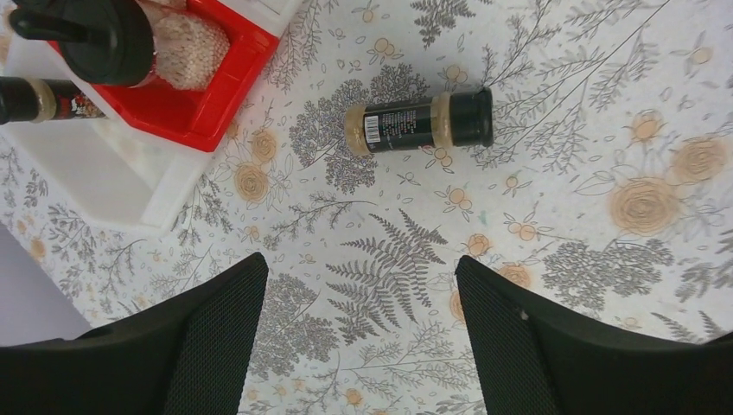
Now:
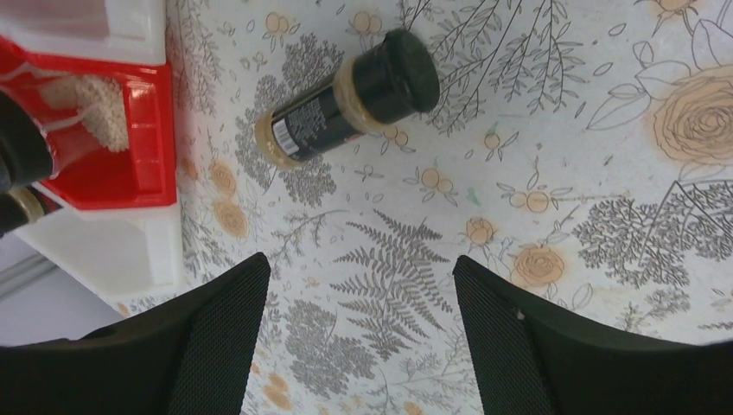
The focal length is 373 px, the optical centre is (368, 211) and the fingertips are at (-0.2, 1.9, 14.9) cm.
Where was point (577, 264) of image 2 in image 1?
[538, 283]
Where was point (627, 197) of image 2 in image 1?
[585, 243]
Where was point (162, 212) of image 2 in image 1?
[196, 155]
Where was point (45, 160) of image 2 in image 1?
[143, 71]
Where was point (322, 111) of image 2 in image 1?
[416, 121]
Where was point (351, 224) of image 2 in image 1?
[373, 216]
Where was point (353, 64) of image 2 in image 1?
[450, 97]
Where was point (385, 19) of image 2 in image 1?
[471, 77]
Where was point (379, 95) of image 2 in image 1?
[463, 124]
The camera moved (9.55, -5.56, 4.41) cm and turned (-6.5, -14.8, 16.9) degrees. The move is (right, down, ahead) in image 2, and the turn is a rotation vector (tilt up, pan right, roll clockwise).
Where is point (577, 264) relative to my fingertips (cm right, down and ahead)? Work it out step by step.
Same point in image 1: (538, 283)
Lens distortion: small
With the camera's turn undone = (538, 283) rotated by (6.5, 14.8, -16.9) degrees = (680, 172)
Disparity in x = 680 - 577 = 103 px
Pixels from centre = 680 - 368 = 312 px
Depth = (focal length * move right - pixels from centre * move ahead) / disparity = (373 * 9.55 - 312 * 4.41) / 103 = (3562.15 - 1375.92) / 103 = 2186.23 / 103 = 21.2 cm
Right of the camera = (x - centre x) * depth / focal length = (577 - 368) * 21.2 / 373 = 11.9 cm
Down from the camera = (y - centre y) * depth / focal length = (264 - 211) * 21.2 / 373 = 3.0 cm
From the fingertips = (right, down, depth) - fingertips = (11.9, 3.0, 21.2) - (-0.2, 1.9, 14.9) = (12.1, 1.1, 6.3) cm
If I closed now, would that point be between the fingertips? no
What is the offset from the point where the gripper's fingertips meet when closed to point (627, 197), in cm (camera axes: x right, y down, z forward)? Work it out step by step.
Same point in image 1: (585, 243)
Lens distortion: small
With the camera's turn undone = (585, 243) rotated by (6.5, 14.8, -16.9) degrees = (735, 108)
Disparity in x = 735 - 627 = 108 px
Pixels from centre = 735 - 368 = 367 px
Depth = (focal length * move right - pixels from centre * move ahead) / disparity = (373 * 9.55 - 367 * 4.41) / 108 = (3562.15 - 1618.47) / 108 = 1943.68 / 108 = 18.0 cm
Right of the camera ~ 12.7 cm
Down from the camera ~ -0.7 cm
From the fingertips = (right, down, depth) - fingertips = (12.7, -0.7, 18.0) - (-0.2, 1.9, 14.9) = (12.9, -2.6, 3.1) cm
If I closed now, would that point be between the fingertips? no
